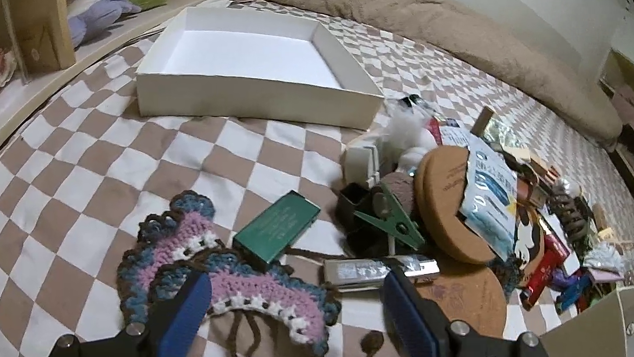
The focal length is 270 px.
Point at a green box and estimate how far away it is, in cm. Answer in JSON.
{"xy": [276, 229], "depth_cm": 17.7}
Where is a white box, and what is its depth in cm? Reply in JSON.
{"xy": [253, 68], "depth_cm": 35.4}
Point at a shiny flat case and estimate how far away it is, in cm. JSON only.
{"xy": [367, 268], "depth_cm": 16.9}
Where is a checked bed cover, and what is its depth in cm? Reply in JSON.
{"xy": [78, 174], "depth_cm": 17.5}
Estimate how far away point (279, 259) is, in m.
0.173
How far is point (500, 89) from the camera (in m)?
0.646
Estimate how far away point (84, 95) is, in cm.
24.0
